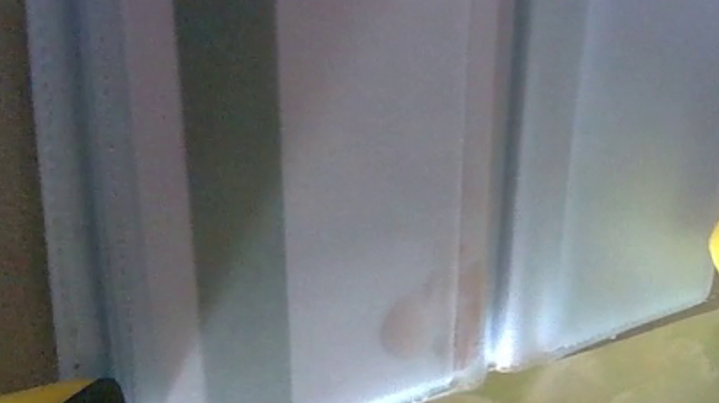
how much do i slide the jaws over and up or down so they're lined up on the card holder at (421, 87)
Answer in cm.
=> 0.7 to the left; 3.0 up
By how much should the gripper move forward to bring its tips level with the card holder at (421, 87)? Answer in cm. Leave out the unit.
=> 2.8
